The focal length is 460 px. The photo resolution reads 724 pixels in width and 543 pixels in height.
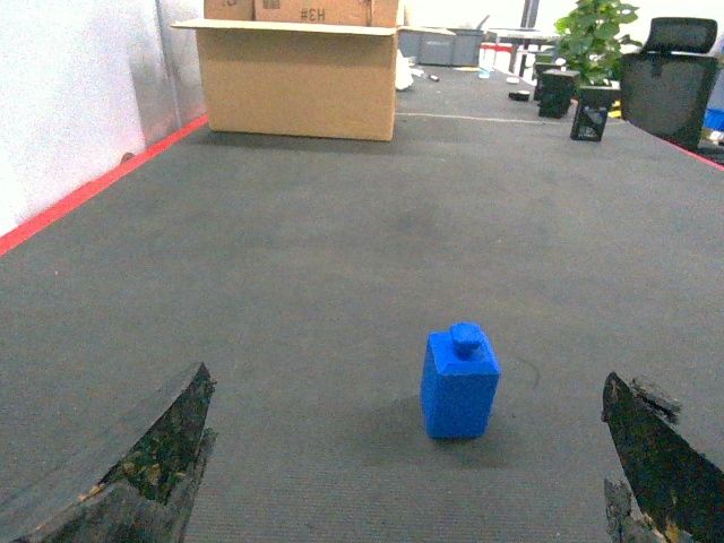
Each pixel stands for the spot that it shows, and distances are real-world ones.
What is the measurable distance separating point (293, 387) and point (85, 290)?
29.2 centimetres

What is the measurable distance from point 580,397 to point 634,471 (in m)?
0.338

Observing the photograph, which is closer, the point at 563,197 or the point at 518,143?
the point at 563,197

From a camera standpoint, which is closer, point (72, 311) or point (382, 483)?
point (382, 483)

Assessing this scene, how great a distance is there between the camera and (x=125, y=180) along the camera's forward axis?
82.6cm

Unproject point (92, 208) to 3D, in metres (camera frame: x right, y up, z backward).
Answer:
(-0.440, 0.117, -0.715)

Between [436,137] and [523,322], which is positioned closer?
[523,322]

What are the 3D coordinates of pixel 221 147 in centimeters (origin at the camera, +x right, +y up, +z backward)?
(-33.9, 30.4, -102.1)

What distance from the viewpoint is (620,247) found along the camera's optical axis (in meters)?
0.674

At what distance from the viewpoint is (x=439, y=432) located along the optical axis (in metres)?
0.351

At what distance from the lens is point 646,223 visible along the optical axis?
2.500ft

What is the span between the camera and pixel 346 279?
55.4 cm

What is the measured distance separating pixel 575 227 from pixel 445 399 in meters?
0.509

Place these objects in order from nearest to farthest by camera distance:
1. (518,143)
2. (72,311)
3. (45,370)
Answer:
(45,370) < (72,311) < (518,143)

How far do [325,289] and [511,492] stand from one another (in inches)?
11.75

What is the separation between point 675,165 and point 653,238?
0.500 metres

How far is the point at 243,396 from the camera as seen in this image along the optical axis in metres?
0.385

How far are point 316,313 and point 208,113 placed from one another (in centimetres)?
83.6

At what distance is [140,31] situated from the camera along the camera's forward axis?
965 mm

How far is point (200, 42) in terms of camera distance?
102.9cm

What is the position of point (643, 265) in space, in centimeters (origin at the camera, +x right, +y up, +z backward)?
(37.0, 2.5, -62.4)

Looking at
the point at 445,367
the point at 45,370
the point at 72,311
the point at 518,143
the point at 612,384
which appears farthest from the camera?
the point at 518,143

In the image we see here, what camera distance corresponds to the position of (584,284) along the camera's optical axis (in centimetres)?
56.8
